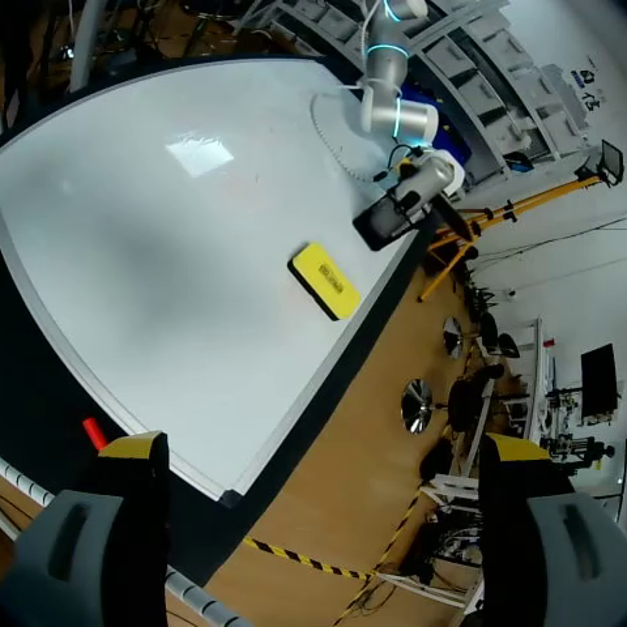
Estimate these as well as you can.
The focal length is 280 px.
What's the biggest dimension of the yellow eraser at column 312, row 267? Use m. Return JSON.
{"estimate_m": 0.110}
